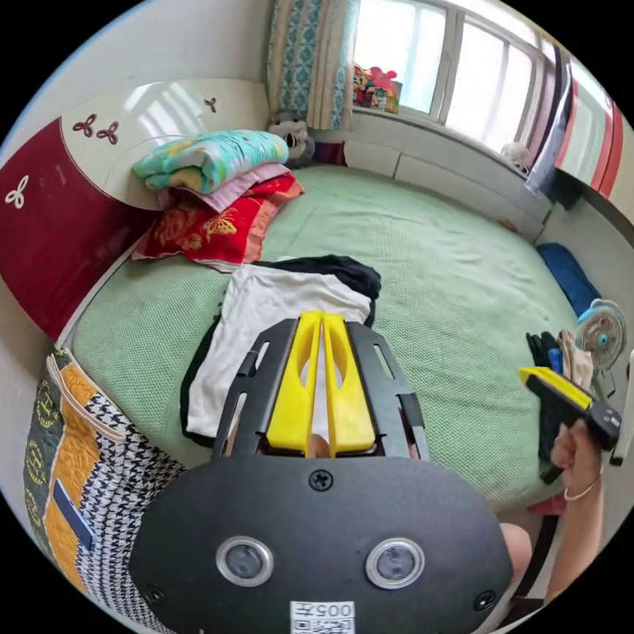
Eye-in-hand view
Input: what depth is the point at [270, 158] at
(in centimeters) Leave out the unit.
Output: 52.8
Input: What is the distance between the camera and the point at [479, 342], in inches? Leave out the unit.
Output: 14.5
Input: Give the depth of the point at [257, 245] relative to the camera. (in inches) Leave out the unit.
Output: 20.2
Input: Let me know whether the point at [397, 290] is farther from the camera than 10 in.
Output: yes
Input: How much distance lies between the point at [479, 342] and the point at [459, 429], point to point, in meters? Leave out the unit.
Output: 0.208
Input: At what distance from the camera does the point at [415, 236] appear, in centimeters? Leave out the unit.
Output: 58.0
